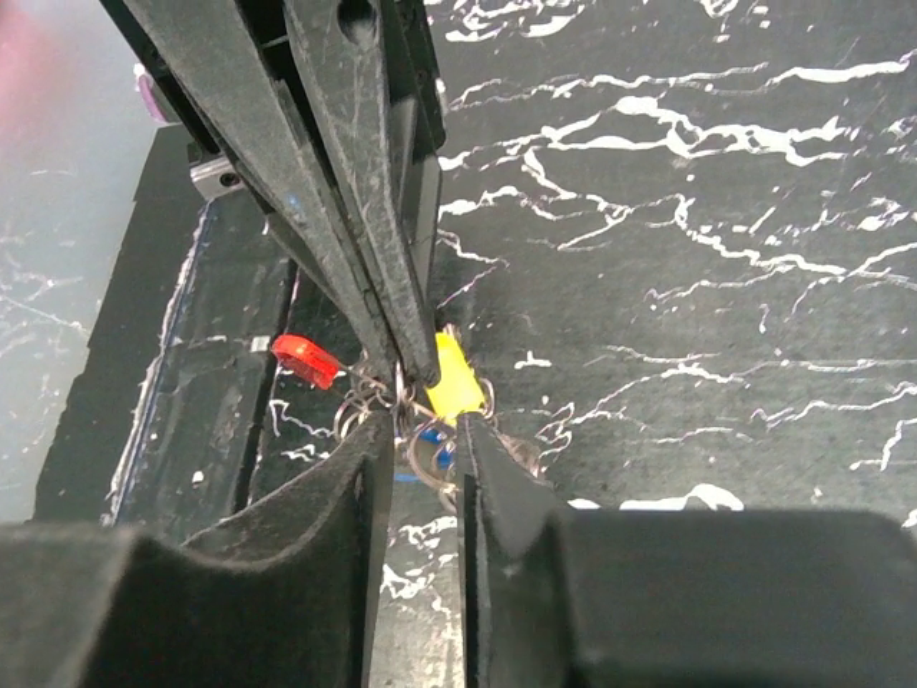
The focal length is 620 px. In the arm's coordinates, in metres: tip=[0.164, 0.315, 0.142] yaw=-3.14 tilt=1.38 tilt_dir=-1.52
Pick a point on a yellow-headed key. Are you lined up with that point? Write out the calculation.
Yellow-headed key: at (467, 394)
Where the gripper would land, going straight down: (504, 533)
Gap right in the image ≈ 0.009 m (measured parallel to the ground, though from here the point appears left of the landing spot)
Gap up in the image ≈ 0.012 m
Image right, in the arm's axes = (cos(yaw), sin(yaw)) = (cos(-3.14), sin(-3.14)) = (-1.000, -0.002)
Image up, in the arm's axes = (-sin(yaw), cos(yaw)) = (0.002, -1.000)
Move = gap right * image right + gap up * image up = 0.009 * (-1.000, -0.002) + 0.012 * (0.002, -1.000) = (-0.009, -0.012) m
Goal = tip + move = (0.164, 0.315) + (-0.009, -0.012) = (0.155, 0.303) m
Distance to move = sqrt((-0.009)^2 + (-0.012)^2) = 0.015 m
Lined up (within 0.02 m)? 0.015 < 0.02, so yes
